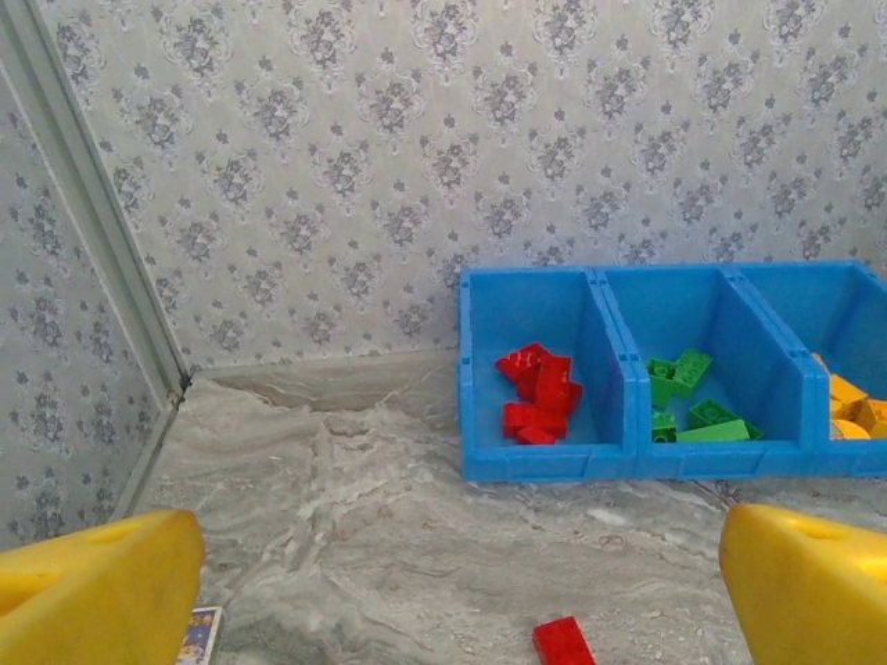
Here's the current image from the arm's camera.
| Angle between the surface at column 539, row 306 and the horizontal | 86° |
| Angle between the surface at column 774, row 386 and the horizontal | 90° |
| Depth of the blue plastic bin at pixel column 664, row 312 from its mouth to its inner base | 10.9 centimetres |
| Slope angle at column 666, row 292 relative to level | 87° |
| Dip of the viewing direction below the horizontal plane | 35° |
